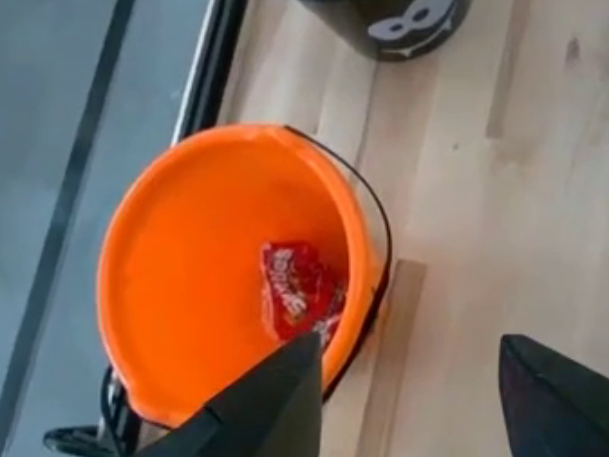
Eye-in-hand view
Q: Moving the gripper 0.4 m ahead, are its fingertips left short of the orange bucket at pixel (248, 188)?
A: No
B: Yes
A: A
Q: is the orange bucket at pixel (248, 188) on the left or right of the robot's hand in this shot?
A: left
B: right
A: A
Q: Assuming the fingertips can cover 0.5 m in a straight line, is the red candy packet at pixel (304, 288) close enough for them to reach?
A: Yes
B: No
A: A
